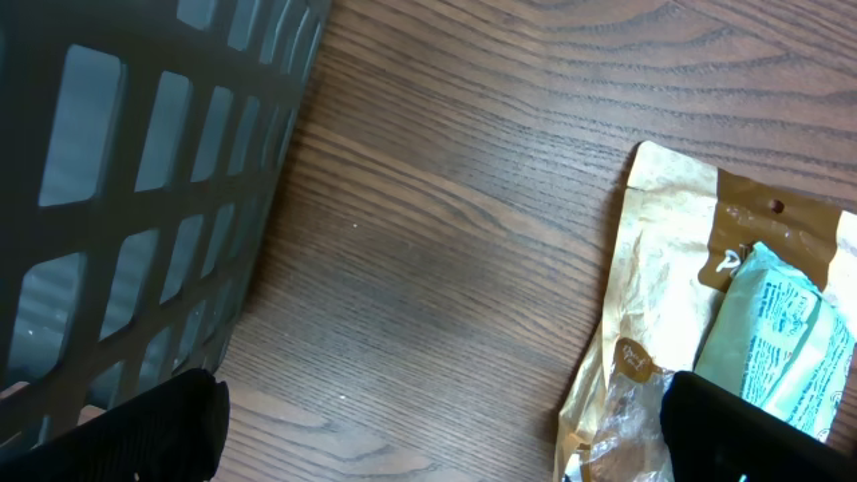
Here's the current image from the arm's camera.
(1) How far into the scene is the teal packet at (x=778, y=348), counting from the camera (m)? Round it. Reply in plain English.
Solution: The teal packet at (x=778, y=348) is at a depth of 0.19 meters.
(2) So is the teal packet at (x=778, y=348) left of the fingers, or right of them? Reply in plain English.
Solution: The side of the gripper that the teal packet at (x=778, y=348) is on is the right.
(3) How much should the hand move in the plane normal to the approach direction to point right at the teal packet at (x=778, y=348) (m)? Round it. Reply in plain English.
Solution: To line the gripper up with the teal packet at (x=778, y=348) in its own frame, it should move 0.16 meters to the right and 0.06 meters down.
